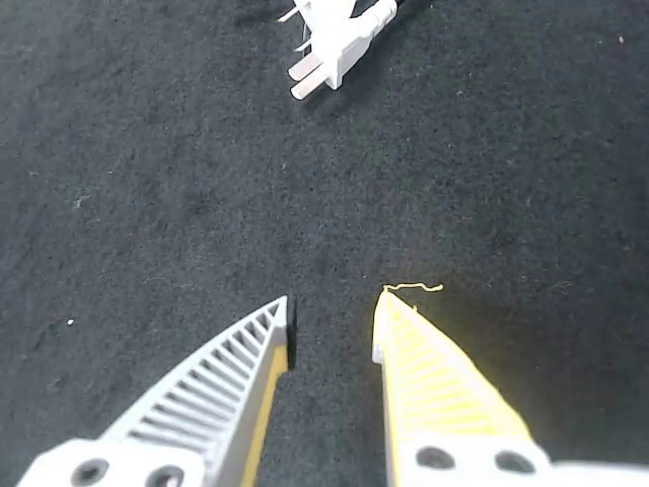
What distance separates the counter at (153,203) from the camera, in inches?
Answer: 7.4 in
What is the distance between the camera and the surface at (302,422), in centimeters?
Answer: 15.0 cm
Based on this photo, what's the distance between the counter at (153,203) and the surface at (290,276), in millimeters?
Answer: 66 mm
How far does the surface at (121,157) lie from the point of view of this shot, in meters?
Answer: 0.197 m
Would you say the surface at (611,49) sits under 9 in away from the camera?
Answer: Yes
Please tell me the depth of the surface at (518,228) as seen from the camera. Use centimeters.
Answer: 15.4 cm
